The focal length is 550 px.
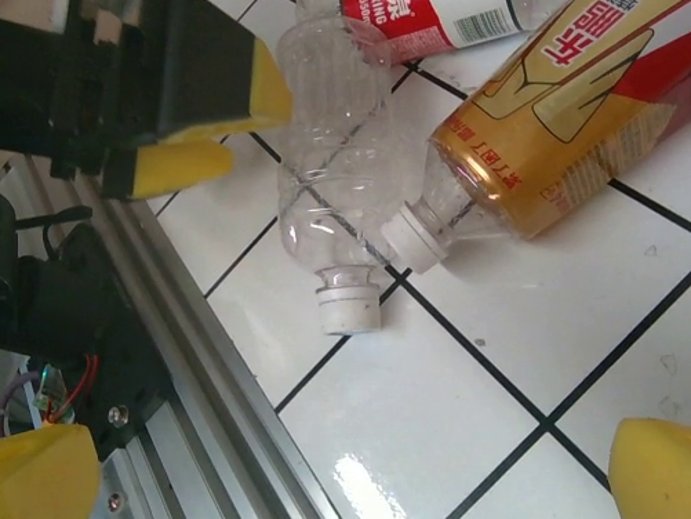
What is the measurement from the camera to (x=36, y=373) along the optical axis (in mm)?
416

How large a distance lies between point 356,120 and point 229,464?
0.640ft

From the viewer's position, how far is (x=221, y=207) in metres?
0.381

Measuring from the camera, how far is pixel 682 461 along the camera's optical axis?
75 mm

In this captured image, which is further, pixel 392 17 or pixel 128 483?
pixel 128 483

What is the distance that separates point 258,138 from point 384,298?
0.553 feet

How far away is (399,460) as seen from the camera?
9.86 inches

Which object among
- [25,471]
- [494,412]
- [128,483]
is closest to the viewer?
[25,471]

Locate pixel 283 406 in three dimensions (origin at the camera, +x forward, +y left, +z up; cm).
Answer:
(29.3, 3.3, -7.9)

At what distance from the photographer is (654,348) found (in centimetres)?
21.6

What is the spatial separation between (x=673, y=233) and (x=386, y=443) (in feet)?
0.510

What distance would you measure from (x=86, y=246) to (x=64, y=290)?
3.53 inches

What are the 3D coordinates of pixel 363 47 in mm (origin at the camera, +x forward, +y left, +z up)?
(297, -10, 116)

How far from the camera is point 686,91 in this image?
0.208 meters

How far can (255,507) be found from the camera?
0.275 m

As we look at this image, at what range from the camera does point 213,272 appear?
14.18 inches

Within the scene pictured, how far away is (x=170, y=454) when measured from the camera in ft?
1.045

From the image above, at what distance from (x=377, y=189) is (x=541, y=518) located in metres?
0.166

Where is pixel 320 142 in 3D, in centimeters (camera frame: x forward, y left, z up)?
(27.7, 1.3, 5.9)

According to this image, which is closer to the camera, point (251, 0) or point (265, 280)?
point (265, 280)

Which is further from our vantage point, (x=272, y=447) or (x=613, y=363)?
(x=272, y=447)

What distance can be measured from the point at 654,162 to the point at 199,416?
0.890 ft

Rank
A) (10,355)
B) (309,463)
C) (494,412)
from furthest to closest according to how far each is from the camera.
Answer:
(10,355) → (309,463) → (494,412)
